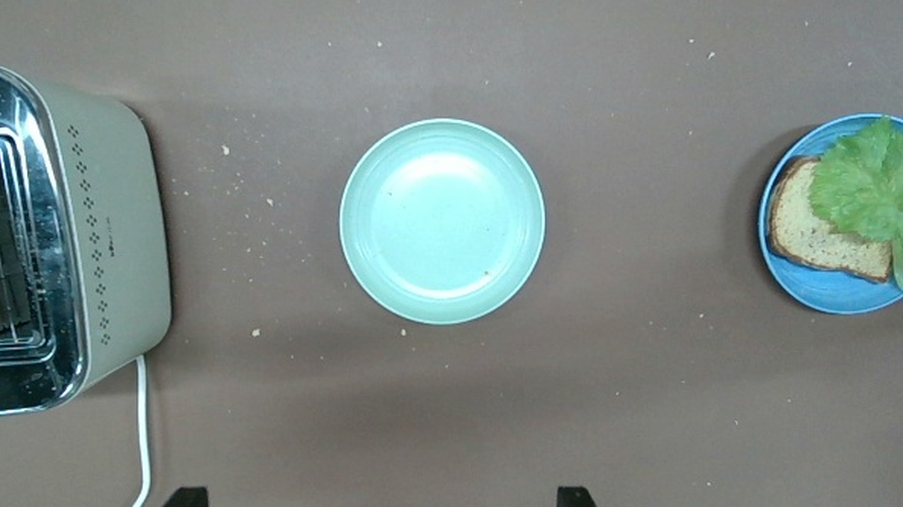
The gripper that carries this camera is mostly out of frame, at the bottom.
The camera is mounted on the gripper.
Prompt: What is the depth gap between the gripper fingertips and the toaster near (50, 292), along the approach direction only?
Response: The toaster near (50, 292): 0.250 m.

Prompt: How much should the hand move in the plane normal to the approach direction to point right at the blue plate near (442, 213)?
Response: The gripper should go 0.029 m to the right and 0.087 m up.

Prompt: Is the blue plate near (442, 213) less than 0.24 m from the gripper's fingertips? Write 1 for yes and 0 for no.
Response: 0

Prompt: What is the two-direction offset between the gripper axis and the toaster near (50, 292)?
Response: To center the toaster near (50, 292) on the tool axis, the gripper moves 0.252 m to the left and 0.029 m up.

